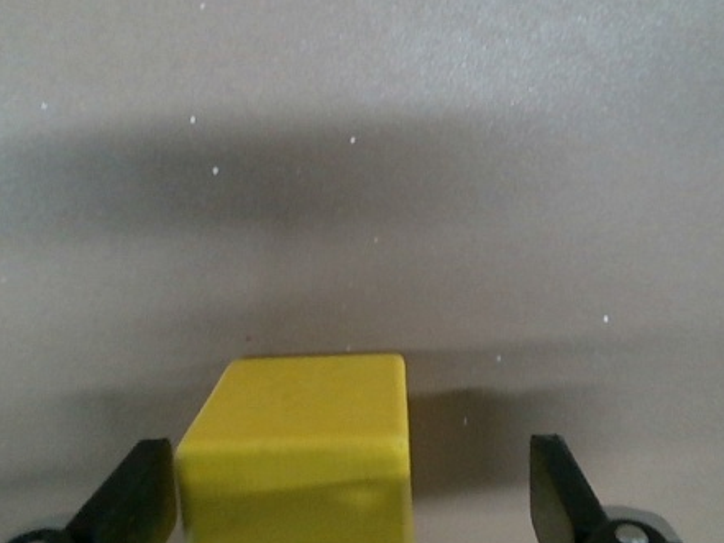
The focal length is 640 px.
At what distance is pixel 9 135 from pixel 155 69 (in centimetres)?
4.4

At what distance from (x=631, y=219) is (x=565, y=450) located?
0.066m

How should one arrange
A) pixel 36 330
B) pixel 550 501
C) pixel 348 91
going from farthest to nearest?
pixel 36 330, pixel 348 91, pixel 550 501

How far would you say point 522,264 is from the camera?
173mm

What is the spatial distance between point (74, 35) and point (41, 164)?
3.6 cm

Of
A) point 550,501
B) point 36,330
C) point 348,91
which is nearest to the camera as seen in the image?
point 550,501

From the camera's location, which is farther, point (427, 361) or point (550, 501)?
point (427, 361)

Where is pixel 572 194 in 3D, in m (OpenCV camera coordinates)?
(0.057, -0.021, 0.168)

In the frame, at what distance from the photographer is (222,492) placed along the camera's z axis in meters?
0.141

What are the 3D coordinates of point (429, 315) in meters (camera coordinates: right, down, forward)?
(0.019, 0.012, 0.178)

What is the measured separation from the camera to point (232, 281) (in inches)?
7.02

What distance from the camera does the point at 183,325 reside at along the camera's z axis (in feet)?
0.598

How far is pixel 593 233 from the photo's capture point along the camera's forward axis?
0.170 m

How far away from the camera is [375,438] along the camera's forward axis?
140mm

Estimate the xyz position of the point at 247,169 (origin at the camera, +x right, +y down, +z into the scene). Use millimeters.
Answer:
(-31, -27, 170)

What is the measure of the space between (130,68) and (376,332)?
9.6 centimetres

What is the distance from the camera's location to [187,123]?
0.550 feet

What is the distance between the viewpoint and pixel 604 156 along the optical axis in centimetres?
16.5

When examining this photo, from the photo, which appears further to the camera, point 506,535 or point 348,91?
point 506,535

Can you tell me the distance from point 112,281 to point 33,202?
0.030 m

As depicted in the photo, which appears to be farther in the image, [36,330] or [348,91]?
[36,330]

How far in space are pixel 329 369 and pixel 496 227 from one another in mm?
60

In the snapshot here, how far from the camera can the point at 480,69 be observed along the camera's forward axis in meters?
0.161
